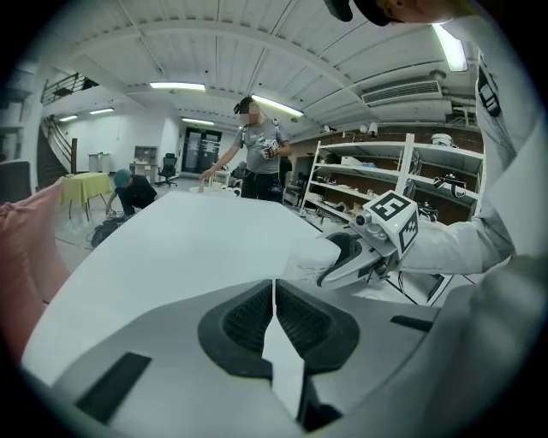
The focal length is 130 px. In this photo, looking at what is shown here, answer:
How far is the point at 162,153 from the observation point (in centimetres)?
364.3

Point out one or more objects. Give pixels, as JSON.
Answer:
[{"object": "container", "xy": [309, 256]}]

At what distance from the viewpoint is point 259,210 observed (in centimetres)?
60.7

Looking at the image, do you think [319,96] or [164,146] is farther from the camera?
[164,146]

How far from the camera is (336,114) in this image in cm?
274.7

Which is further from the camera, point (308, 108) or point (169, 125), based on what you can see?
point (169, 125)

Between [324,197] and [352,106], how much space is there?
239.2cm

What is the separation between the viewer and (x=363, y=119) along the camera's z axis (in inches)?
92.22

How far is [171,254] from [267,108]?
457.4 cm

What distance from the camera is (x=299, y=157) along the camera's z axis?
176.11 inches

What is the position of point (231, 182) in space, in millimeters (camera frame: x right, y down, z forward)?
(-1378, -992, 4036)

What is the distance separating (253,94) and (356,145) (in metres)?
2.38

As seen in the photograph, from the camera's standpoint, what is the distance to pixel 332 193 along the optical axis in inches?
127.37

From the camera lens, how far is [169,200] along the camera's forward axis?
45.0cm

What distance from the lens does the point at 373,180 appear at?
226.2 centimetres

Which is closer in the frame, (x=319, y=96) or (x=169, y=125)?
(x=319, y=96)

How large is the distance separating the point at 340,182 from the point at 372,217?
3338mm

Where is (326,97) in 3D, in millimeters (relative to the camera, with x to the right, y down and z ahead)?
(1088, -2411, 2077)
